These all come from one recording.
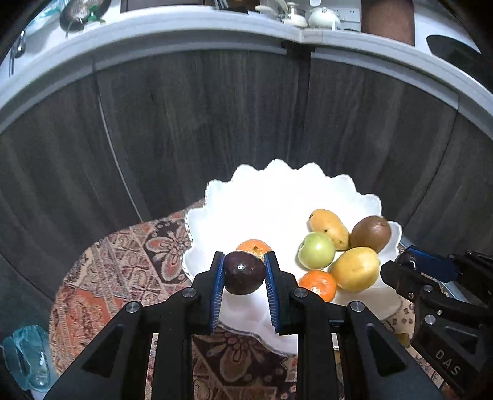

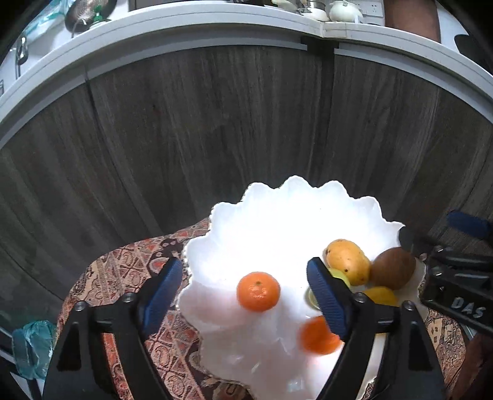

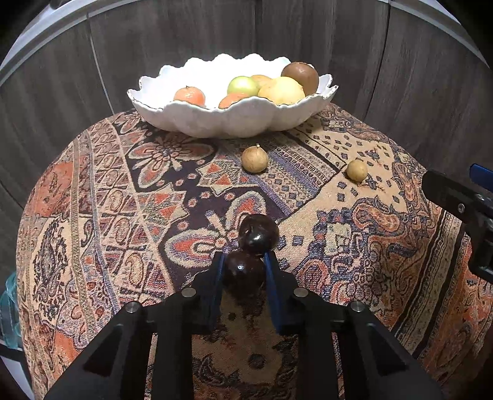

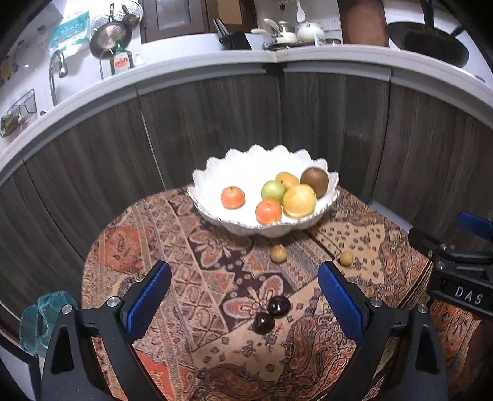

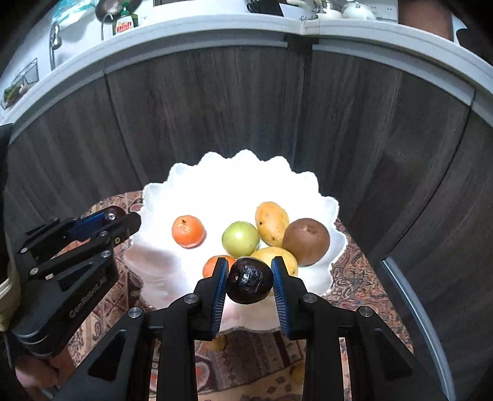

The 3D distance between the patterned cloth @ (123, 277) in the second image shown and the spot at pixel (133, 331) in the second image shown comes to 0.24 m.
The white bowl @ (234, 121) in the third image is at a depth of 0.15 m.
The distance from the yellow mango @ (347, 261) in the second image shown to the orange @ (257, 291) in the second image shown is 0.11 m.
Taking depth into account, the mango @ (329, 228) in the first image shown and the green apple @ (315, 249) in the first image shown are 0.05 m apart.
